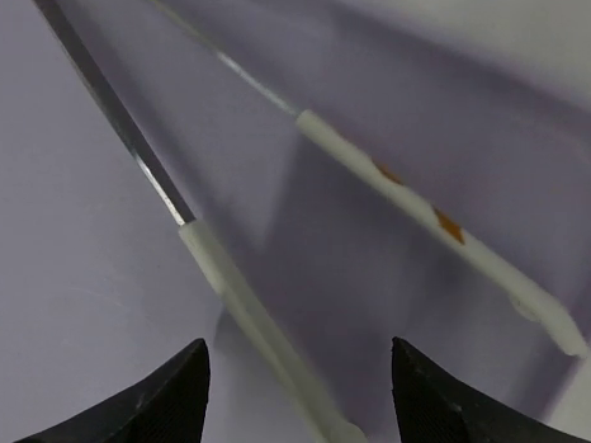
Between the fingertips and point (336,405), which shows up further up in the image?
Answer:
the fingertips
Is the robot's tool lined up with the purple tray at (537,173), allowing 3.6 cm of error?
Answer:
no
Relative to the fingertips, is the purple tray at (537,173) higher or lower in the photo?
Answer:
higher
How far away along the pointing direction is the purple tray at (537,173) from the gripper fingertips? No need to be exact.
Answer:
3 cm
